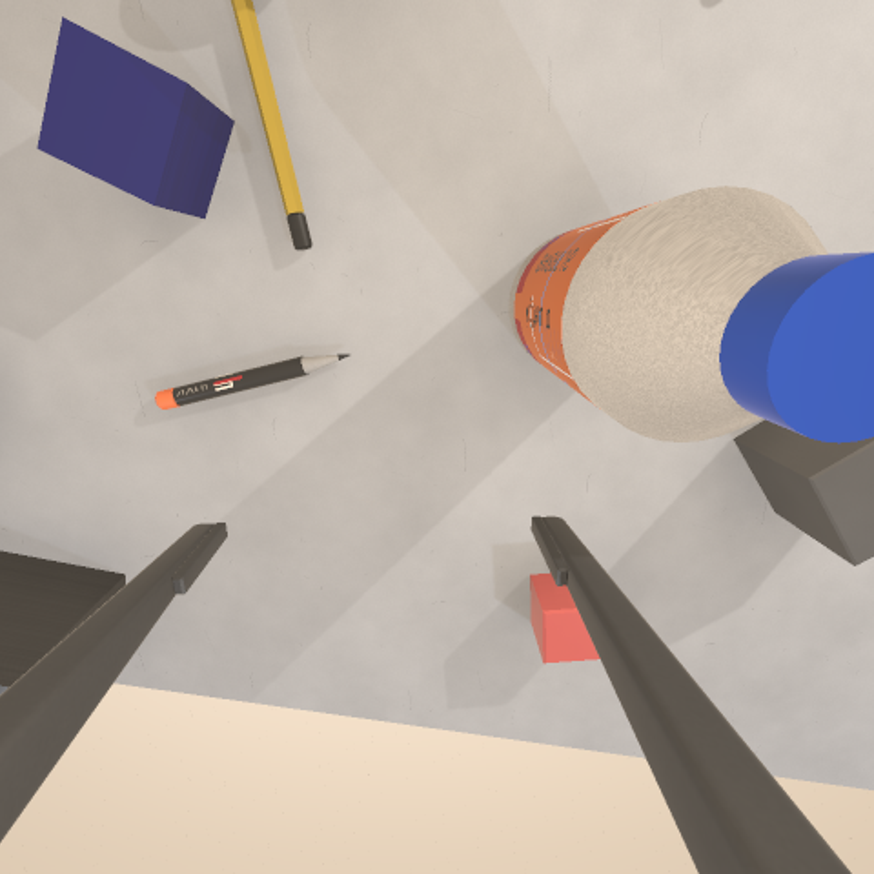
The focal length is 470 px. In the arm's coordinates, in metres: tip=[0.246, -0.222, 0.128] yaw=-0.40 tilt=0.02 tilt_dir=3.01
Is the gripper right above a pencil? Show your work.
Pencil: at (272, 121)
Spot straight below the gripper: (403, 403)
Gap right in the picture ≈ -0.049 m
Gap up in the picture ≈ 0.118 m
Picture right, in the arm's axes = (cos(yaw), sin(yaw)) = (cos(-0.40), sin(-0.40)) = (0.921, -0.389)
Picture up, in the arm's axes = (-sin(yaw), cos(yaw)) = (0.389, 0.921)
Move = gap right * picture right + gap up * picture up = -0.049 * (0.921, -0.389) + 0.118 * (0.389, 0.921) = (0.001, 0.128) m
Target = tip + move = (0.246, -0.222) + (0.001, 0.128) = (0.247, -0.094) m
Length of the move = sqrt(0.001^2 + 0.128^2) = 0.128 m
Lined up (within 0.02 m)? 0.128 >= 0.02, so no
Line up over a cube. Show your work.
Cube: at (558, 623)
Spot straight below the gripper: (403, 403)
Gap right in the picture ≈ 0.076 m
Gap up in the picture ≈ -0.106 m
Picture right, in the arm's axes = (cos(yaw), sin(yaw)) = (cos(-0.40), sin(-0.40)) = (0.921, -0.389)
Picture up, in the arm's axes = (-sin(yaw), cos(yaw)) = (0.389, 0.921)
Move = gap right * picture right + gap up * picture up = 0.076 * (0.921, -0.389) + (-0.106) * (0.389, 0.921) = (0.029, -0.127) m
Target = tip + move = (0.246, -0.222) + (0.029, -0.127) = (0.275, -0.349) m
Length of the move = sqrt(0.029^2 + (-0.127)^2) = 0.130 m
Already lined up (within 0.02 m)? 0.130 >= 0.02, so no
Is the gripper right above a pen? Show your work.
Pen: at (243, 381)
Spot straight below the gripper: (403, 403)
Gap right in the picture ≈ -0.074 m
Gap up in the picture ≈ 0.013 m
Picture right, in the arm's axes = (cos(yaw), sin(yaw)) = (cos(-0.40), sin(-0.40)) = (0.921, -0.389)
Picture up, in the arm's axes = (-sin(yaw), cos(yaw)) = (0.389, 0.921)
Move = gap right * picture right + gap up * picture up = -0.074 * (0.921, -0.389) + 0.013 * (0.389, 0.921) = (-0.063, 0.041) m
Target = tip + move = (0.246, -0.222) + (-0.063, 0.041) = (0.183, -0.181) m
Length of the move = sqrt((-0.063)^2 + 0.041^2) = 0.075 m
Lined up (within 0.02 m)? 0.075 >= 0.02, so no
